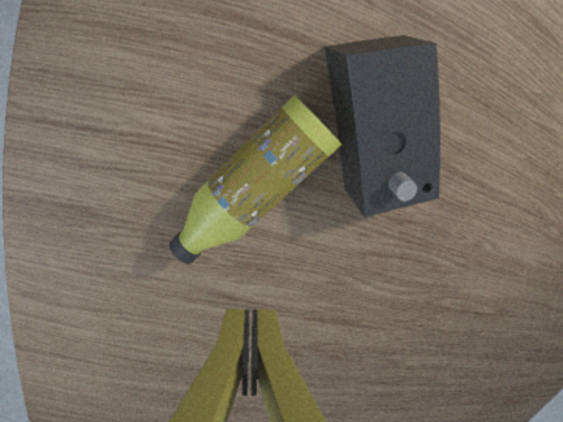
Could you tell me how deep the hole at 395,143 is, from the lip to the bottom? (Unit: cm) 0.4
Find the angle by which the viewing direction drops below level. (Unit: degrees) 59
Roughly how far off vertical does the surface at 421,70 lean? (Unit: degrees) 90
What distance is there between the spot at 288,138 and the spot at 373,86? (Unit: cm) 7.9
